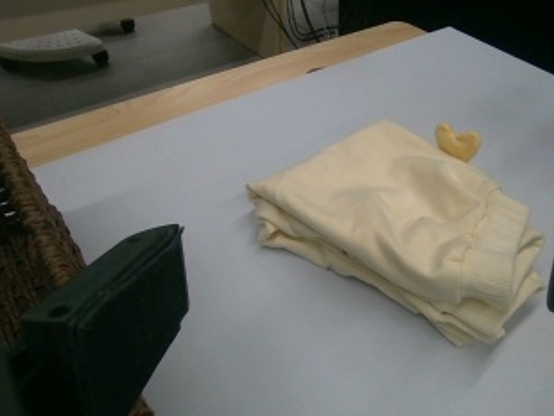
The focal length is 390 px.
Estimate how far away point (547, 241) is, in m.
0.325
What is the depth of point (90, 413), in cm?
5.8
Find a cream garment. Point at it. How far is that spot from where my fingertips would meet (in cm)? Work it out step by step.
Where the fingertips would meet: at (359, 241), depth: about 11.4 cm
Cream garment: at (393, 214), depth: about 28.3 cm
Forward = object depth - fingertip depth = 28.3 - 11.4 = 16.9 cm
Right of the fingertips: about 3.9 cm
Down from the fingertips: about -0.8 cm
Straight-line distance = sqrt(forward^2 + right^2 + down^2) = sqrt(16.9^2 + 3.9^2 + (-0.8)^2) = 17.4 cm
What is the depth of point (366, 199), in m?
0.283
